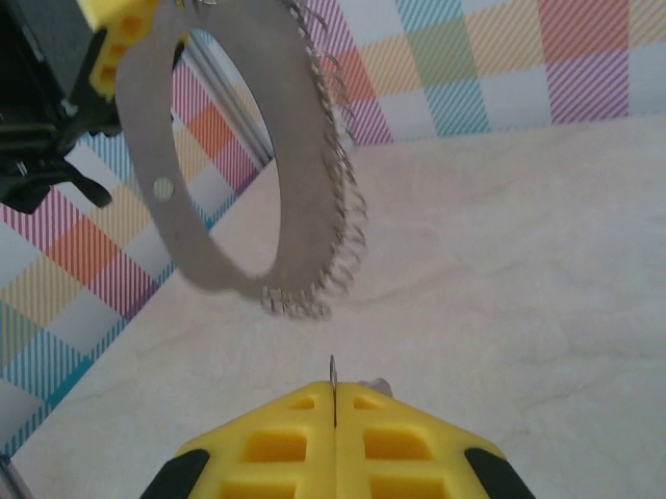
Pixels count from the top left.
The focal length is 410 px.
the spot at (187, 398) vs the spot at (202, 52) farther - the spot at (202, 52)
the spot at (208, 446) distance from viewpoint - 0.065 metres
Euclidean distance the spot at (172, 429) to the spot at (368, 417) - 0.480 metres
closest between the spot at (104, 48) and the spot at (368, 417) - the spot at (368, 417)
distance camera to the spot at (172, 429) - 0.476 metres
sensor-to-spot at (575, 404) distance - 0.309 metres
